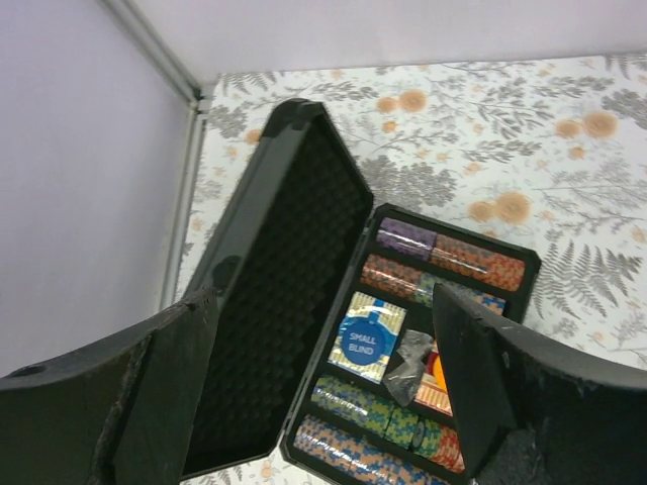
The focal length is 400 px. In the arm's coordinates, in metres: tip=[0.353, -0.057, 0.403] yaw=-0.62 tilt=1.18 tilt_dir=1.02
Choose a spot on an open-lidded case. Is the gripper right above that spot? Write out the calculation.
Open-lidded case: at (290, 253)
Going straight down, the gripper lands at: (376, 345)
Gap right in the image ~ -0.079 m
Gap up in the image ~ 0.088 m
Image right, in the arm's axes = (cos(yaw), sin(yaw)) = (cos(-0.62), sin(-0.62)) = (0.814, -0.581)
Image up, in the arm's axes = (-sin(yaw), cos(yaw)) = (0.581, 0.814)
Move = gap right * image right + gap up * image up = -0.079 * (0.814, -0.581) + 0.088 * (0.581, 0.814) = (-0.013, 0.118) m
Goal = tip + move = (0.353, -0.057) + (-0.013, 0.118) = (0.340, 0.061) m
Distance to move = sqrt((-0.013)**2 + 0.118**2) = 0.119 m
Lined up (within 0.02 m)? 0.119 >= 0.02, so no
